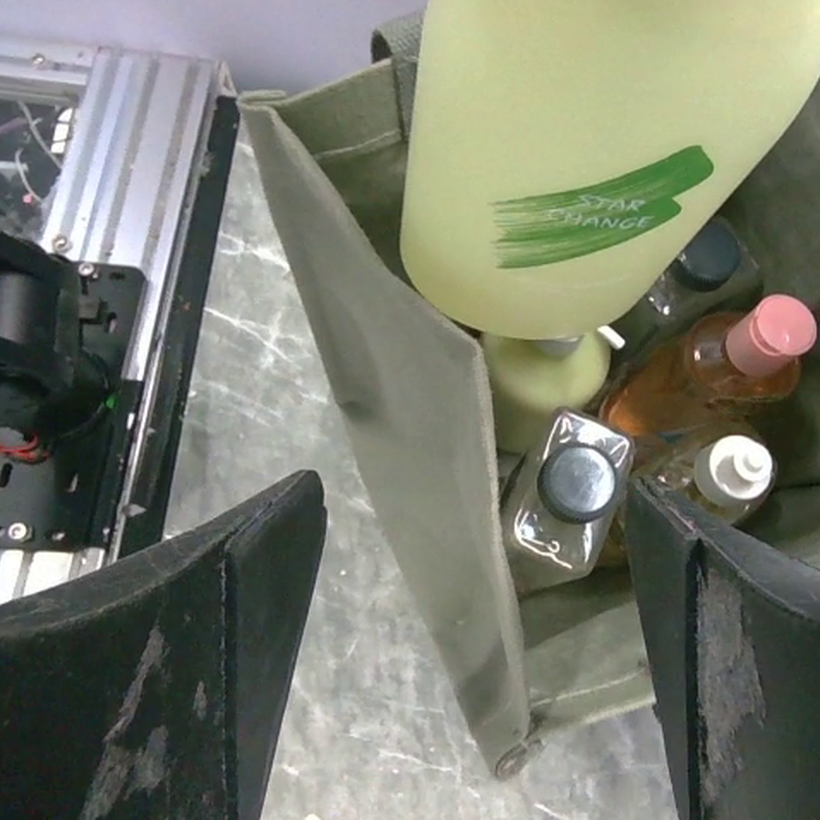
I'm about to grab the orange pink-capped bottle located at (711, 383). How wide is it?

4.9 cm.

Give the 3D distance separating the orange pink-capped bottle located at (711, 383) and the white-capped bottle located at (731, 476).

5.8 cm.

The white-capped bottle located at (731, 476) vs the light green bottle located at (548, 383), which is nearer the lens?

The white-capped bottle.

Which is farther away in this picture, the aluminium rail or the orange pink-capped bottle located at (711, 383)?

The aluminium rail.

